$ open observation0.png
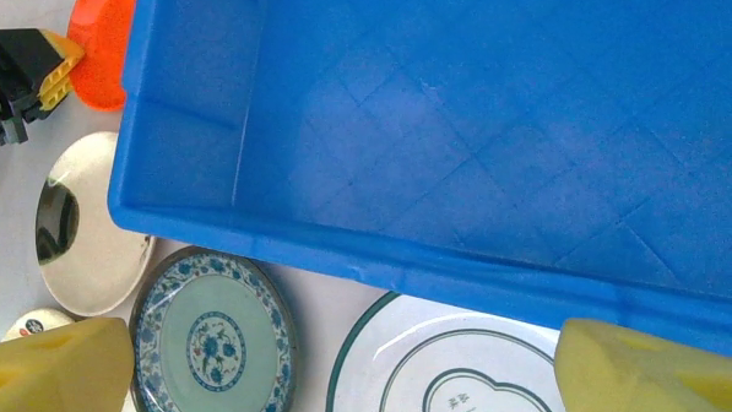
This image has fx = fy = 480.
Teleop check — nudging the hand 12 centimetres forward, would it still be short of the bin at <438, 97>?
Yes
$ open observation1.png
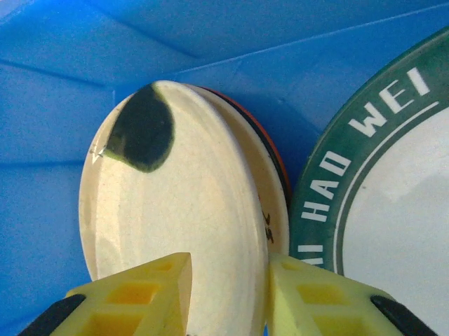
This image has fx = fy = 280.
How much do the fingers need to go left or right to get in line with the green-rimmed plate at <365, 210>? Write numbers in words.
Right six centimetres
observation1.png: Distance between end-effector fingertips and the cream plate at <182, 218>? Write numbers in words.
Five centimetres
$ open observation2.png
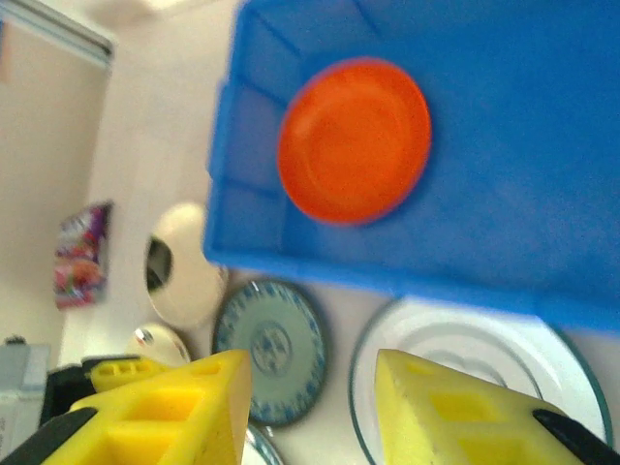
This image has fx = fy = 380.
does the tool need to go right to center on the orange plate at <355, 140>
Yes
